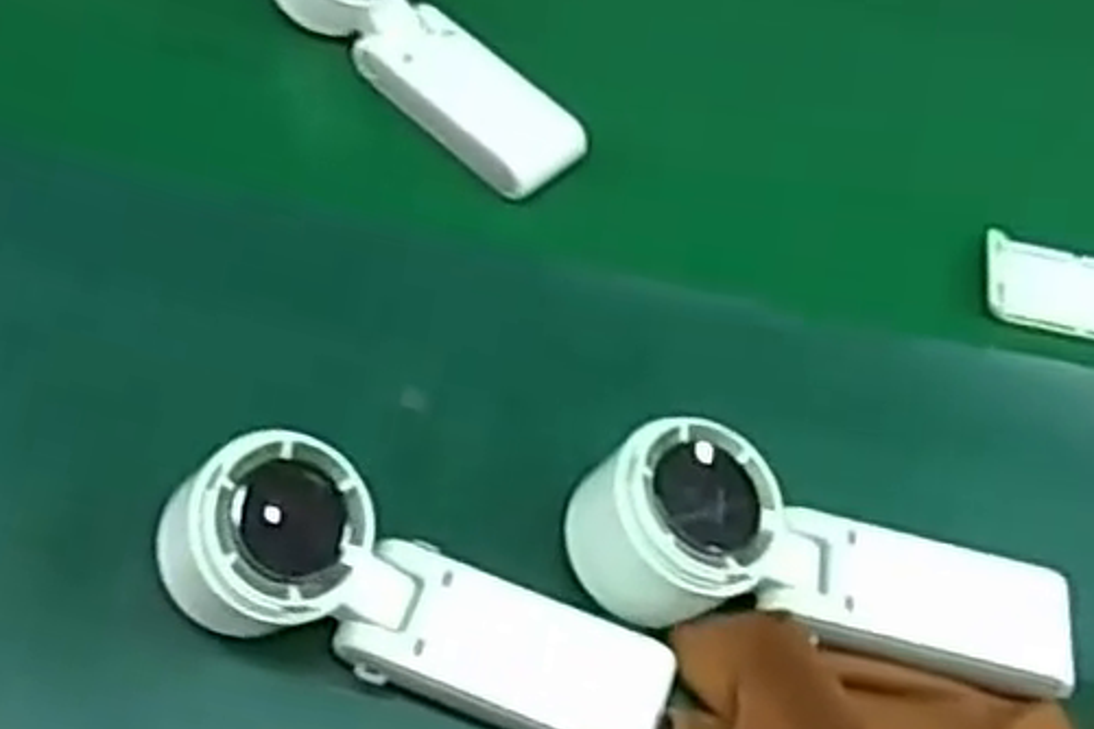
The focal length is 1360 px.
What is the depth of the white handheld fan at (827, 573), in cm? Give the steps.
Endpoints: (564, 509), (1071, 602)
Actual size: about 16.7 cm
Apparent size = sqrt((1071 - 564)^2 + (602 - 509)^2) = 515 px
Depth = focal length * actual size / apparent size = 1360 * 16.7 / 515 = 44.1 cm
